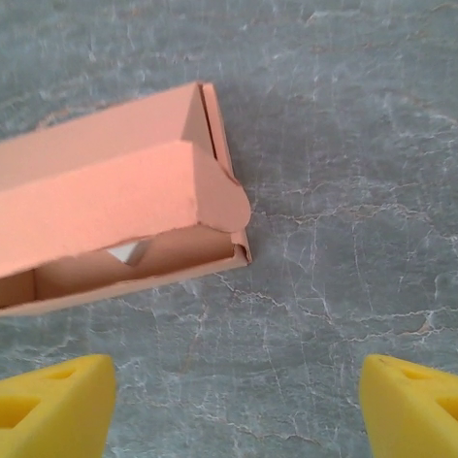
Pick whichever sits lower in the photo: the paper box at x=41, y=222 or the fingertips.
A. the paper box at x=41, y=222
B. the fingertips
B
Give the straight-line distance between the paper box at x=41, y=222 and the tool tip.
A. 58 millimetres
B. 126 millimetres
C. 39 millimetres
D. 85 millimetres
D
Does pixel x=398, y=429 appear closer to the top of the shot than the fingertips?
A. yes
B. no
B
